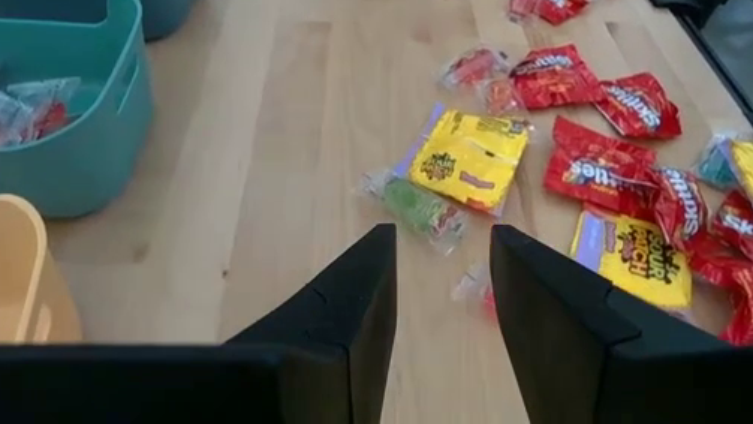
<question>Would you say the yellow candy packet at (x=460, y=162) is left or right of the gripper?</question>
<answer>right</answer>
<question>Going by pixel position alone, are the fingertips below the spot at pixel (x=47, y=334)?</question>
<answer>no</answer>
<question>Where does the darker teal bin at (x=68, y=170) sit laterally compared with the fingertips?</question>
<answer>left by 7.4 inches</answer>
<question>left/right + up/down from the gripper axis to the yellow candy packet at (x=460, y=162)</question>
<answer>right by 1.0 inches / down by 2.4 inches</answer>
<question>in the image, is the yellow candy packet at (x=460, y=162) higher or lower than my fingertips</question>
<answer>higher</answer>
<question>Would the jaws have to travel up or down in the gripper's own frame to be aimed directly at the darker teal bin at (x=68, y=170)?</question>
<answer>down</answer>
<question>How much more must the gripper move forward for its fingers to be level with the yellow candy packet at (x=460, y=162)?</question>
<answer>8.6 inches</answer>
